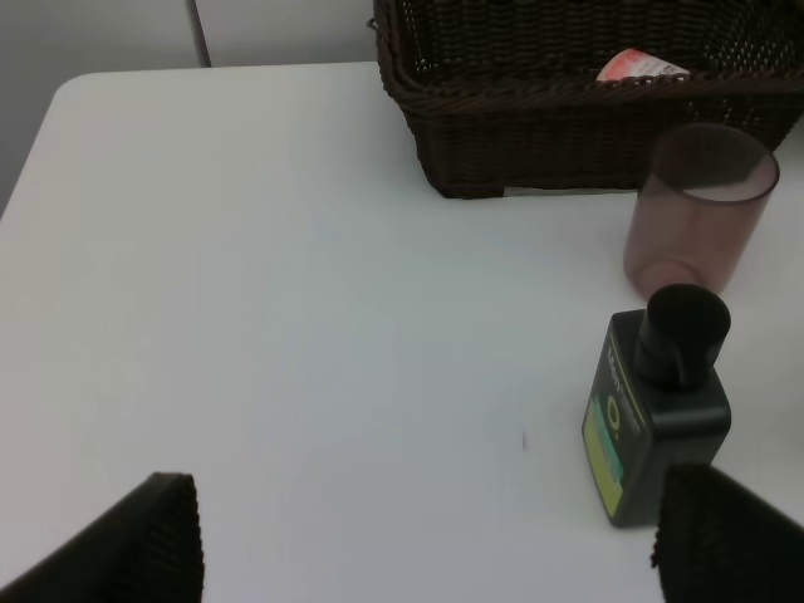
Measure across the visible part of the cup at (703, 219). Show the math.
Physical span ≈ 6.3 cm
Opposite edges: (639, 197), (750, 235)
Span in the image = √((750 − 639)² + (235 − 197)²) = 117 px
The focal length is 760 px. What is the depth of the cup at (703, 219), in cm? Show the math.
Distance = focal length × physical span ÷ span in the image = 760 × 6.3 ÷ 117 = 40.9 cm
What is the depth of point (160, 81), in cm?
65.2
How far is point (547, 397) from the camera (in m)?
0.438
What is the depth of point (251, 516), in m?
0.394
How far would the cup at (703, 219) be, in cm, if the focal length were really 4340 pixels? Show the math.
Distance = focal length × physical span ÷ span in the image = 4340 × 6.3 ÷ 117 = 233.7 cm
